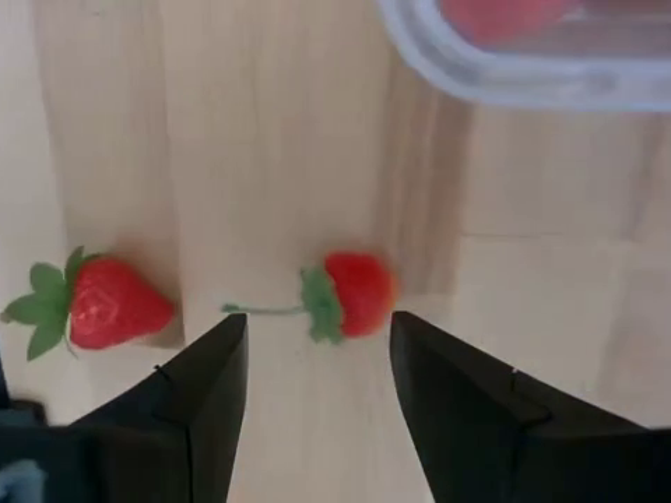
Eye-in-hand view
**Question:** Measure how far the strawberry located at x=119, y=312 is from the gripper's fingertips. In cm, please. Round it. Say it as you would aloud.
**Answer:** Seven centimetres

